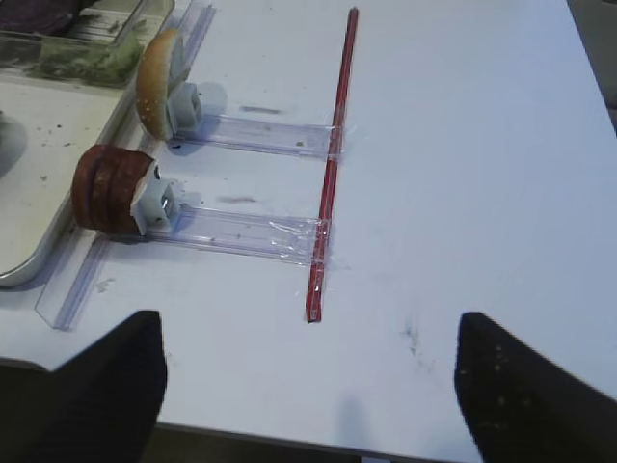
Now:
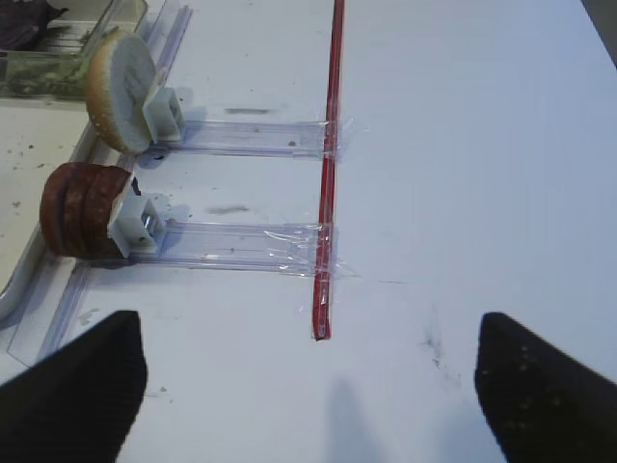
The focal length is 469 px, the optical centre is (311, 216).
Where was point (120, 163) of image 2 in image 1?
[140, 149]
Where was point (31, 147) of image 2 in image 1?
[59, 126]
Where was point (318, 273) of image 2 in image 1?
[314, 263]
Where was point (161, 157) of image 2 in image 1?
[178, 146]
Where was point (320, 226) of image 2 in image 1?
[319, 221]
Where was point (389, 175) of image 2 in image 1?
[386, 180]
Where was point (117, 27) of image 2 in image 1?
[144, 20]
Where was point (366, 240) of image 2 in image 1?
[360, 238]
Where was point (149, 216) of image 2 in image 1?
[167, 199]
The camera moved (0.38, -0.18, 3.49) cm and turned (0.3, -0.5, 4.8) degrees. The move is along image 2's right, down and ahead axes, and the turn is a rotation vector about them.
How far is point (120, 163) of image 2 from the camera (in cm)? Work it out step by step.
Same point in image 1: (140, 149)
Lens distortion: small
With the camera's turn undone = (140, 149) rotated by (-0.3, 0.5, -4.8) degrees = (140, 166)
Shift in x = 140 - 120 = 20 px
Pixels from centre = 140 - 311 = -171 px
Depth = (focal length · move right - pixels from centre · move ahead) / shift = (469 · 0.38 - (-171) · 3.49) / 20 = (178.22 - (-596.79)) / 20 = 775.01 / 20 = 38.8 cm
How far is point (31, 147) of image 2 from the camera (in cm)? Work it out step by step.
Same point in image 1: (59, 126)
Lens distortion: small
With the camera's turn undone = (59, 126) rotated by (-0.3, 0.5, -4.8) degrees = (58, 150)
Shift in x = 58 - 31 = 27 px
Pixels from centre = 58 - 311 = -253 px
Depth = (focal length · move right - pixels from centre · move ahead) / shift = (469 · 0.38 - (-253) · 3.49) / 27 = (178.22 - (-882.97)) / 27 = 1061.19 / 27 = 39.3 cm
